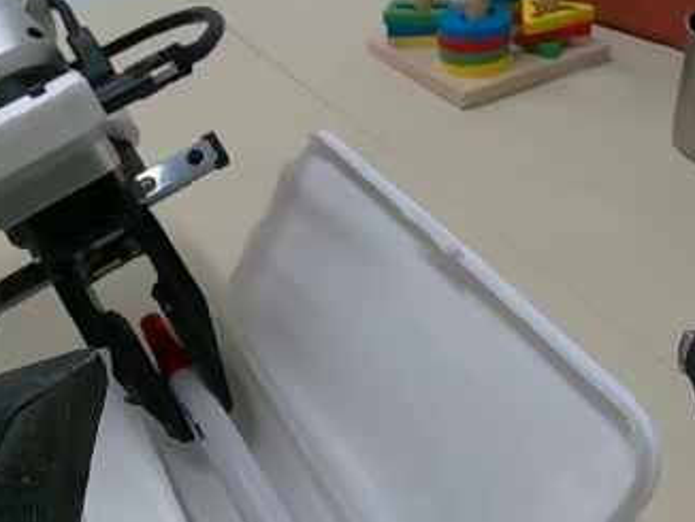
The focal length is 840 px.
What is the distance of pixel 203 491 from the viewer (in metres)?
0.295

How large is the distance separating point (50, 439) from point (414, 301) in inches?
8.02

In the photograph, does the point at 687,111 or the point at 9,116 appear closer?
the point at 9,116

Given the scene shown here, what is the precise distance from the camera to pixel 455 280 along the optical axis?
264mm

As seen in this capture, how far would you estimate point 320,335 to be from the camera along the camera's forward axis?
31.9 centimetres

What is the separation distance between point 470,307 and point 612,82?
356mm

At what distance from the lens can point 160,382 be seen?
1.037ft

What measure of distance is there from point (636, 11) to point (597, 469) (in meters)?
0.481

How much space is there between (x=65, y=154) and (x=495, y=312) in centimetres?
14.1

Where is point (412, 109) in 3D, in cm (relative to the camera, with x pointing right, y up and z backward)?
(4.1, 9.7, -54.5)

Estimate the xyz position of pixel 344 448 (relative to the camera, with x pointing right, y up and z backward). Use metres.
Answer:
(-0.001, -0.067, -0.301)

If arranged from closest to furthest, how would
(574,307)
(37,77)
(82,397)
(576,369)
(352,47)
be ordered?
(82,397)
(576,369)
(37,77)
(574,307)
(352,47)

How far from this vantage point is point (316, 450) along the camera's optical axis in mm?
307

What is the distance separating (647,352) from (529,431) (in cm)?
13.4

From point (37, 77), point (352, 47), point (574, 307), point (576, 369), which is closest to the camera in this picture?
point (576, 369)

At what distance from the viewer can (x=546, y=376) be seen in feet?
0.758

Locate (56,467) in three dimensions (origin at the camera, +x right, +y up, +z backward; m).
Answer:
(-0.029, -0.021, -0.083)

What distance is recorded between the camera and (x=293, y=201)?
0.343 metres

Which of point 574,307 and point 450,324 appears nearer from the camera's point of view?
point 450,324

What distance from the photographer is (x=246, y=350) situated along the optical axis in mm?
353

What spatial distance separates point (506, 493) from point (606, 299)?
6.43 inches

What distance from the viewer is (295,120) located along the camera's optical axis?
21.41 inches
